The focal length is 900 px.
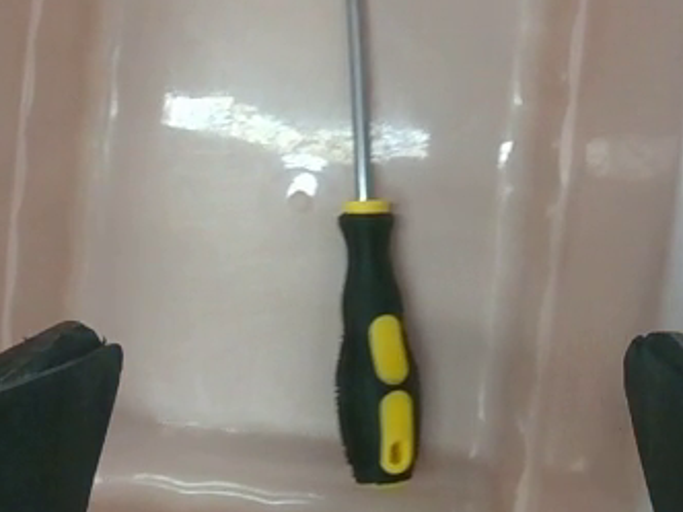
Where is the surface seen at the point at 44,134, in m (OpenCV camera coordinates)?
(-0.103, -0.042, 0.314)

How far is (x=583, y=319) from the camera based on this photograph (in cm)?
26.3

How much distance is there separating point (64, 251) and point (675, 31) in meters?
0.231

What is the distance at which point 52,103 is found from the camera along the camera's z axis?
31.7 cm

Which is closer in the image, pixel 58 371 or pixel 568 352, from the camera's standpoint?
pixel 58 371

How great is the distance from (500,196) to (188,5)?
0.136 m

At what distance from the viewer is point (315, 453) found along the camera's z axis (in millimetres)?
343

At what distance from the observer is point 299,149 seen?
334 mm

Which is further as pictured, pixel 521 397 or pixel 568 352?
pixel 521 397

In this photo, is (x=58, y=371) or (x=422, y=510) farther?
(x=422, y=510)

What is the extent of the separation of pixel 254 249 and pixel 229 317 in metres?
0.028

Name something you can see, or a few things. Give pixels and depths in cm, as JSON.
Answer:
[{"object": "screwdriver", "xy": [365, 214], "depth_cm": 31.7}]

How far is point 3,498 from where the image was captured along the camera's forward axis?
0.361 ft

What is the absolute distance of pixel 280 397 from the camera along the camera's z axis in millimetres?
343

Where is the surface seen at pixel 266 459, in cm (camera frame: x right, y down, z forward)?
(-2.8, 7.7, 34.4)

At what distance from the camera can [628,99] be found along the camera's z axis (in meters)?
0.231

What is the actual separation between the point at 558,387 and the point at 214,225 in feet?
0.457

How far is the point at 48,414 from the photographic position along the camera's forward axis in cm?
12.3
